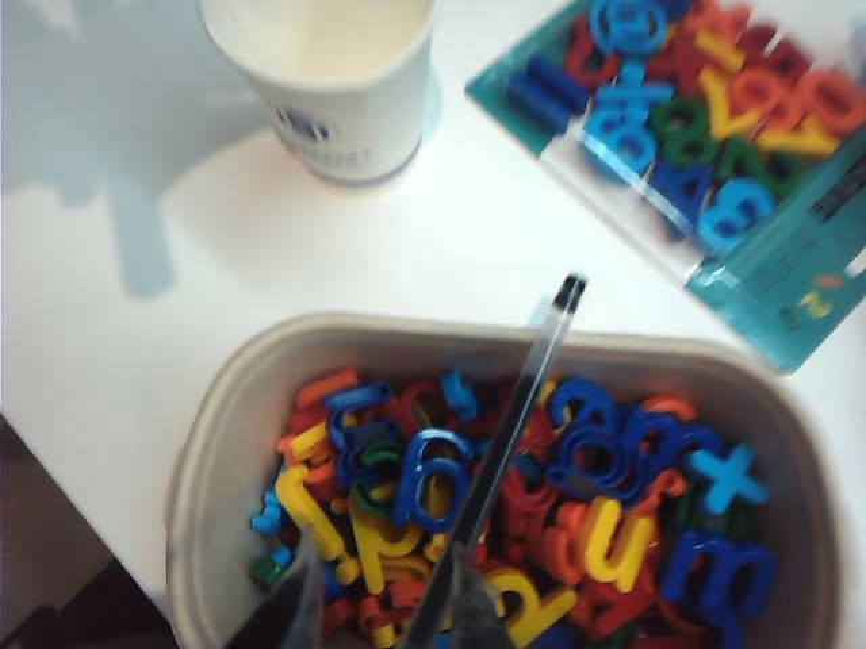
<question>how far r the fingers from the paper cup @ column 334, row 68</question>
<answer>My estimate: 22.1 cm.</answer>
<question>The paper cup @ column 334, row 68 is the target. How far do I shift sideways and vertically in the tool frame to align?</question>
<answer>Go 4.0 cm to the left and 3.7 cm up.</answer>
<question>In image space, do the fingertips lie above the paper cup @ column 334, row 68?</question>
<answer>No.</answer>
